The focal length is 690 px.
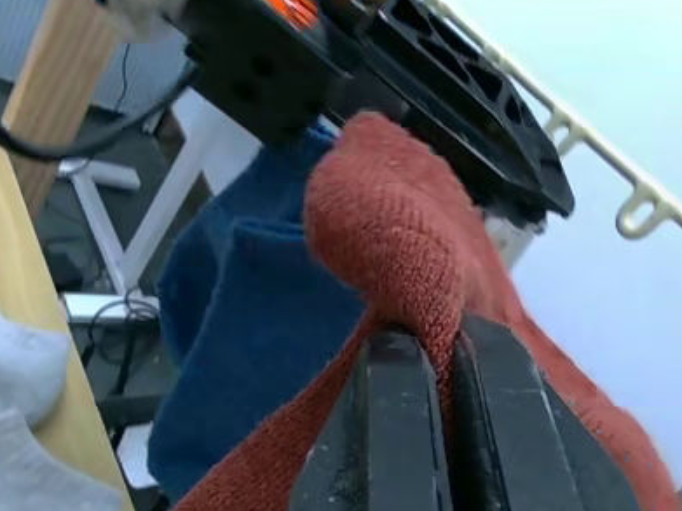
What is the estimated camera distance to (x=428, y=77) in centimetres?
16.6

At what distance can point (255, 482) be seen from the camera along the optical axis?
0.332ft

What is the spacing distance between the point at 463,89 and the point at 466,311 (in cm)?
8.7

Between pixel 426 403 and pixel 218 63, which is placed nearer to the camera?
pixel 426 403

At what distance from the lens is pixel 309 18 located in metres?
0.16

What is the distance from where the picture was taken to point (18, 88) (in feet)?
1.63

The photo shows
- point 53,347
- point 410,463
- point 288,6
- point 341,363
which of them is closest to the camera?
point 410,463

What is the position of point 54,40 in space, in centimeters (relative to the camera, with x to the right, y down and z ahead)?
(-19.4, -14.6, 47.0)

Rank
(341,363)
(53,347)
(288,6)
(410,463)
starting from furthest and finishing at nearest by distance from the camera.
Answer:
(53,347) > (288,6) > (341,363) > (410,463)

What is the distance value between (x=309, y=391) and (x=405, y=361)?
0.03 metres

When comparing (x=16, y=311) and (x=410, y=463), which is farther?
(x=16, y=311)

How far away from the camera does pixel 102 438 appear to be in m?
0.34

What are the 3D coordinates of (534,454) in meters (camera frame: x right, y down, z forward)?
(0.019, 0.020, 0.066)

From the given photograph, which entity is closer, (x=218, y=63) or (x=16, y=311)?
(x=218, y=63)

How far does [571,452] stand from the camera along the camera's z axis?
66 mm

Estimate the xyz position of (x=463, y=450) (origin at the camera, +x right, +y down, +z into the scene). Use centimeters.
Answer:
(1.3, 2.1, 7.1)

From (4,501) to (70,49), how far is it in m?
0.31

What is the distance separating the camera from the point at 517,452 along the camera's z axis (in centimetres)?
6.5

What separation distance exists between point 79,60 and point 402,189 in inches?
17.39

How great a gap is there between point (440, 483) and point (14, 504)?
0.928 feet

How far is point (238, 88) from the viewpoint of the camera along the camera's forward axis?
0.17 meters

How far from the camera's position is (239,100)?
0.568 feet
